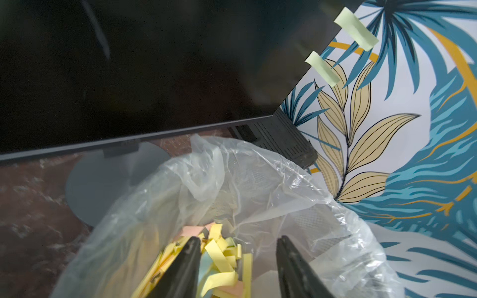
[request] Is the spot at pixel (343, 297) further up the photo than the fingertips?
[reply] Nope.
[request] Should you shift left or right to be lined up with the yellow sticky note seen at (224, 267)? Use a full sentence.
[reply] Compared with the jaws, the yellow sticky note seen at (224, 267) is off to the left.
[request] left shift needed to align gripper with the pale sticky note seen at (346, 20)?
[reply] Nope
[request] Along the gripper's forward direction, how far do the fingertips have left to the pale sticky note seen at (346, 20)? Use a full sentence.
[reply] The gripper's remaining advance to be level with the pale sticky note seen at (346, 20) is 24.2 cm.
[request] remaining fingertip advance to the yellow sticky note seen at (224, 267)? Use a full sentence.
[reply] Looking down the gripper's axis, the fingertips are behind the yellow sticky note seen at (224, 267) by 10.9 cm.
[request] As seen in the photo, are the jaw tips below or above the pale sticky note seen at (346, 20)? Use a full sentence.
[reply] The jaw tips appear below the pale sticky note seen at (346, 20) in the photo.
